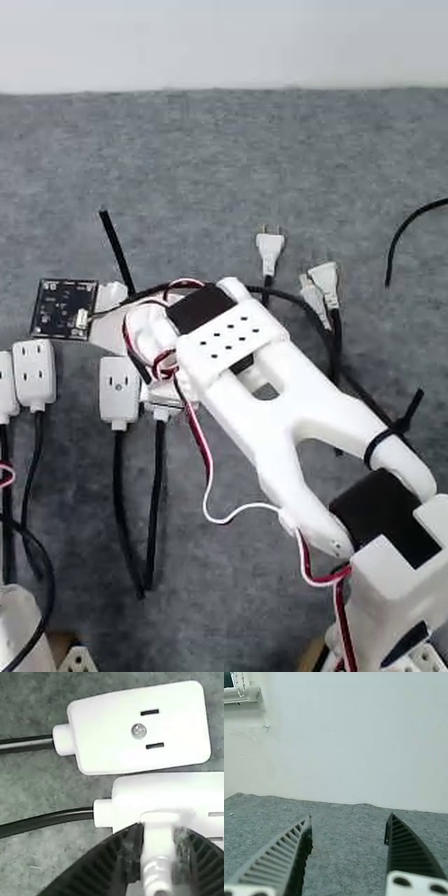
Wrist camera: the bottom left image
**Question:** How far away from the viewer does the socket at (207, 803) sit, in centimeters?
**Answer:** Depth: 13.5 cm.

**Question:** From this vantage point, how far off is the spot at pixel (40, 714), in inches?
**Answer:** The spot at pixel (40, 714) sits about 5.3 in away.

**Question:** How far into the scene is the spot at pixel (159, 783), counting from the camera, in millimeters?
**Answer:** The spot at pixel (159, 783) sits about 139 mm away.

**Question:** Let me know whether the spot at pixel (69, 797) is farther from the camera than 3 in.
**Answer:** Yep.

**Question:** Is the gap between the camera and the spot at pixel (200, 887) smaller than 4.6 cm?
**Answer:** Nope.

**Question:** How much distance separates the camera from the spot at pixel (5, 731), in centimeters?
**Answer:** Approximately 13.7 cm.

